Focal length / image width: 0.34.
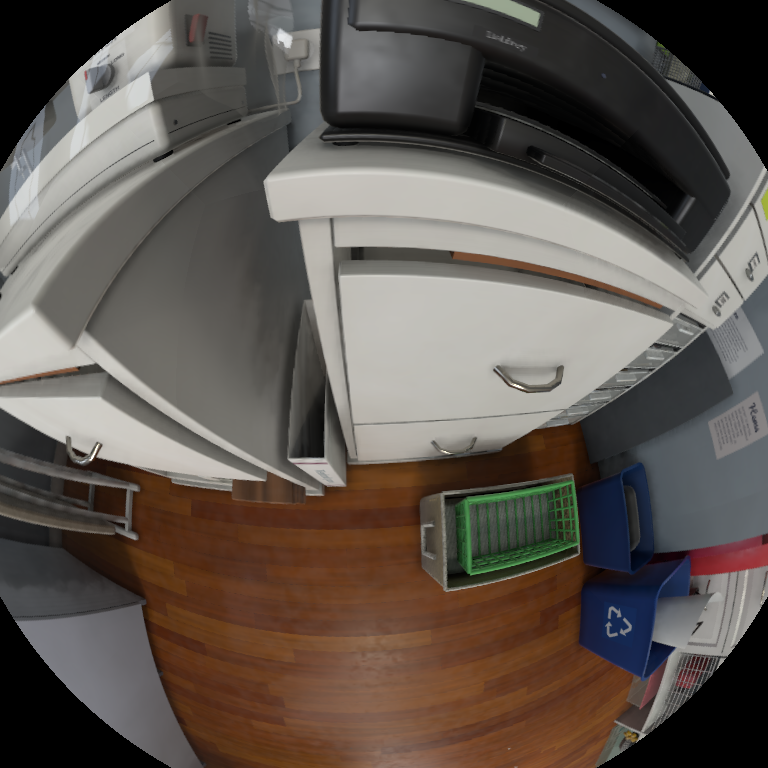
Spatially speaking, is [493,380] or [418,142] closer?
[418,142]

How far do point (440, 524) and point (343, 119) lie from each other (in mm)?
604

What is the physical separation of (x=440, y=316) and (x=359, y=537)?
66.2 centimetres

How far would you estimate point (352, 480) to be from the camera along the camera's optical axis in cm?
71.7

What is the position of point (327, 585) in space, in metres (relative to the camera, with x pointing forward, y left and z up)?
(0.569, 0.155, -0.554)

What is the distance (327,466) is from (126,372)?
334mm

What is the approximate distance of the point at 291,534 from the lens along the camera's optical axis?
62.8 cm

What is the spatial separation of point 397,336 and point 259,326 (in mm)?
180

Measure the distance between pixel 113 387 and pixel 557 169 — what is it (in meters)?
0.28

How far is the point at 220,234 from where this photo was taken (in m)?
0.17

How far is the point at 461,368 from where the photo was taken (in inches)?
10.56

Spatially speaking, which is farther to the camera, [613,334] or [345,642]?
[345,642]

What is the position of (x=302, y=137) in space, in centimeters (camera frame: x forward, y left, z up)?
(30.3, 14.2, 43.0)

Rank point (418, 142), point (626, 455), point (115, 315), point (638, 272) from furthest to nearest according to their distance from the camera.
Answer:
point (626, 455), point (638, 272), point (418, 142), point (115, 315)

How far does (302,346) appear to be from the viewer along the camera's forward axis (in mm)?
459

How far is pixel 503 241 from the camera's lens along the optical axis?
145 millimetres

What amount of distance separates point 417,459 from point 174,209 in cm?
74.8

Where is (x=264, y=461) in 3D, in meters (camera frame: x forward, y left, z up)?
(0.289, 0.145, -0.094)

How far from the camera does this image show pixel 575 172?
0.09m

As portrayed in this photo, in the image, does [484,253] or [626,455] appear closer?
[484,253]

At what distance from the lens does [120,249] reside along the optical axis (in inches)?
2.59

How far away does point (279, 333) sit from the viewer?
37.2 centimetres

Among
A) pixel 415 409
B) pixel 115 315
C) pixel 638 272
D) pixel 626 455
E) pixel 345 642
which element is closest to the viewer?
pixel 115 315
